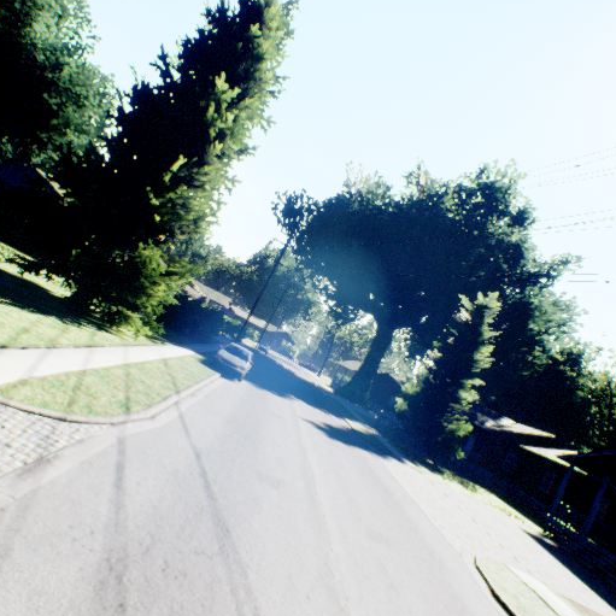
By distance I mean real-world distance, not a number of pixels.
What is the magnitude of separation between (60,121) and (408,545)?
3039 centimetres

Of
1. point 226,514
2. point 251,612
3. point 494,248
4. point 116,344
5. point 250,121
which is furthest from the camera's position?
point 494,248

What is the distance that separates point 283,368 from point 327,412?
85.9 feet

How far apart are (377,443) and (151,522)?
21085mm

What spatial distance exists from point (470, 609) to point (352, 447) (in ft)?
35.8

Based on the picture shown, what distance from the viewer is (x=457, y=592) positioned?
312 inches

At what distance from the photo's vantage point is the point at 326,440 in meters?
16.8

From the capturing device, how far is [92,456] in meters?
5.75

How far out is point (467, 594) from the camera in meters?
8.07

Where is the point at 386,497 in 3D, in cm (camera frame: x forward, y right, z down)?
(1243, 251, 610)

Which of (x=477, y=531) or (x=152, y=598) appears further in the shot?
(x=477, y=531)

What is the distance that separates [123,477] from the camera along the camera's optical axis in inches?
221

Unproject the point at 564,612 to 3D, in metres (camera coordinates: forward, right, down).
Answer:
(9.85, 6.44, 7.68)

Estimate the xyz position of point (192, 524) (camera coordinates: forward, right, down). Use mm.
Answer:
(5356, -1638, 3070)

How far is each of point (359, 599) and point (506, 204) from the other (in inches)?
2361

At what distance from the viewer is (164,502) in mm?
5556

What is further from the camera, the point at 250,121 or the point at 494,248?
the point at 494,248

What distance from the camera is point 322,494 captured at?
31.2 ft

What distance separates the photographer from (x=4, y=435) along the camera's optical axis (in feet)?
16.6

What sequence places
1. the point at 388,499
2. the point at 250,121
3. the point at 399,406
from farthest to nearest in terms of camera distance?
the point at 399,406 > the point at 250,121 > the point at 388,499

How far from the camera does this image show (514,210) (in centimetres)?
5741

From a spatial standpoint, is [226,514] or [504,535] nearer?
[226,514]

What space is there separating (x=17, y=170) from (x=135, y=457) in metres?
37.9
